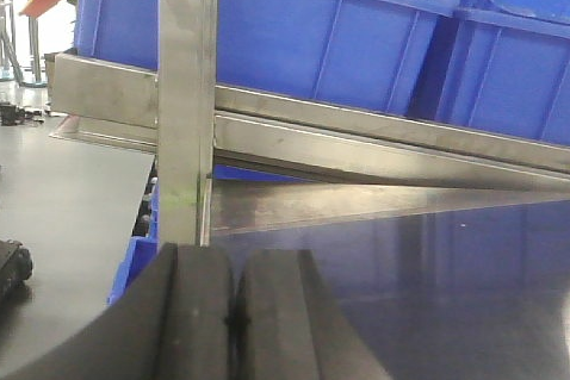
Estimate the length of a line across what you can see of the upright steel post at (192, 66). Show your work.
Real span ≈ 6.1 cm
Edge pixels: (159, 65), (215, 67)
Span in the image = √((215 - 159)² + (67 - 65)²) = 56 px
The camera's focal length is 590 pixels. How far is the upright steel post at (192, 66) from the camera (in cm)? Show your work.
Depth = focal length × real span / span in the image = 590 × 6.1 / 56 = 64.3 cm
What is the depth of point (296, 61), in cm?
74.9
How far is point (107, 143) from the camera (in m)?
0.72
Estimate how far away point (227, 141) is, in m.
0.67
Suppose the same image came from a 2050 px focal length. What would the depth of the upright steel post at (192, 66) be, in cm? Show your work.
Depth = focal length × real span / span in the image = 2050 × 6.1 / 56 = 223.3 cm
